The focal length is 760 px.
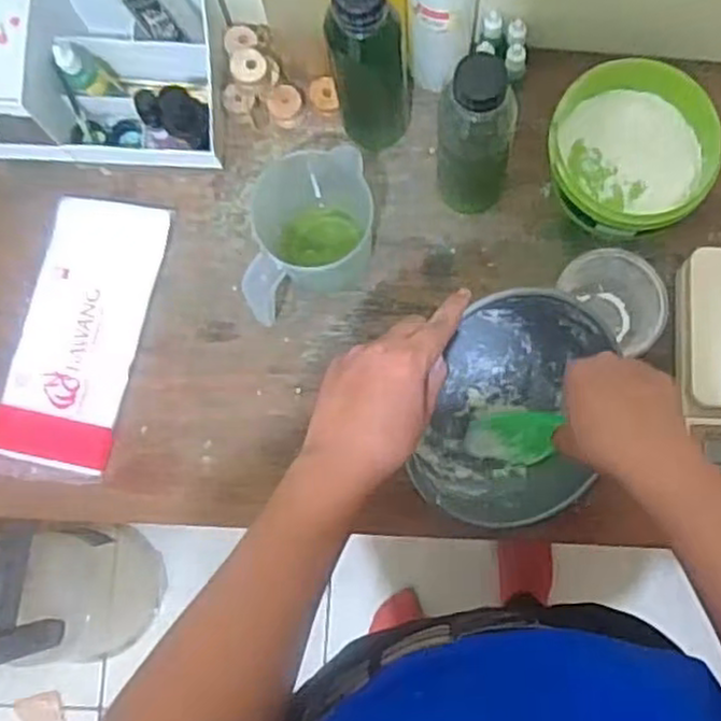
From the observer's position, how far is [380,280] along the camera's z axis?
0.763 meters

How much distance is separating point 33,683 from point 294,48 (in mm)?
1241

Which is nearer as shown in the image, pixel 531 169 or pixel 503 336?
pixel 503 336

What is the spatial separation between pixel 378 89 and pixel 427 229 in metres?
0.140

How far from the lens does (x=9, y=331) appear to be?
78.6cm

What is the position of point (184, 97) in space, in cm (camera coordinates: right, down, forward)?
(-15.0, -22.9, 73.9)

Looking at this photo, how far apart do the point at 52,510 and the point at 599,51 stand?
694mm

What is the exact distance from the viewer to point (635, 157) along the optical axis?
74.7cm

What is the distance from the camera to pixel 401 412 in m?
0.522

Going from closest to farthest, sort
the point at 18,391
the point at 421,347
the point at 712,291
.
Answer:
the point at 421,347 → the point at 712,291 → the point at 18,391

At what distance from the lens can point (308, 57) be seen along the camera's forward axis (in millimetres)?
770

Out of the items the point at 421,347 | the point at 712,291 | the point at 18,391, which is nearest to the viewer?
the point at 421,347

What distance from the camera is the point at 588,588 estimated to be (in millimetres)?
1307

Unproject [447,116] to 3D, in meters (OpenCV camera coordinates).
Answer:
(0.072, -0.192, 0.632)

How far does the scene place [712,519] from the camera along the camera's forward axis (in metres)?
0.432

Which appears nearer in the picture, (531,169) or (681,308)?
(681,308)

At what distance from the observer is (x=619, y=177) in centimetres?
75.3

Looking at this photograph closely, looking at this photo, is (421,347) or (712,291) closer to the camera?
(421,347)

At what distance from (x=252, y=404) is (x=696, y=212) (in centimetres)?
46.6

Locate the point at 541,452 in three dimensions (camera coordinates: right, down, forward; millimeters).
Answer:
(165, 83, 673)

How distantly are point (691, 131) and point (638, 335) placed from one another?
0.200 meters

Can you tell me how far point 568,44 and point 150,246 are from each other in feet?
1.492

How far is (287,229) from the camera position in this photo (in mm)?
764
